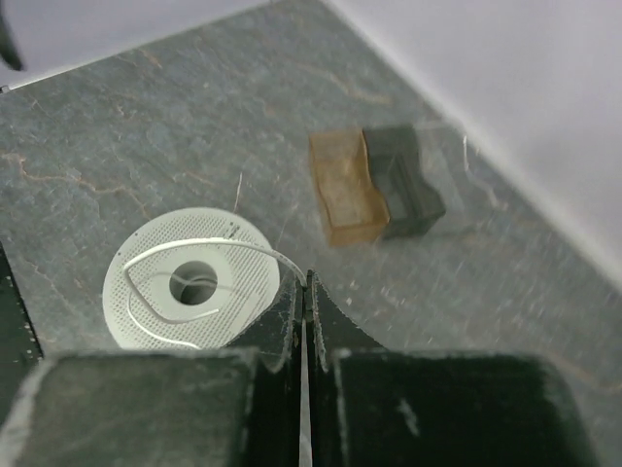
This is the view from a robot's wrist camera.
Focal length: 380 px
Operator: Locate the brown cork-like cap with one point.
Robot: Not in the image.
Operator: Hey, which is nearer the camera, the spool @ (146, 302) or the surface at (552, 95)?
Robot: The spool @ (146, 302).
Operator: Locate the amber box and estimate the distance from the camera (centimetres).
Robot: (345, 190), 59 centimetres
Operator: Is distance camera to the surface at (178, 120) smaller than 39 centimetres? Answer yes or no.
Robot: No.
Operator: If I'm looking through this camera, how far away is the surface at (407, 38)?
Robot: ~71 centimetres.
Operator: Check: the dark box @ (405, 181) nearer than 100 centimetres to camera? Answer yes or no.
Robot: Yes.
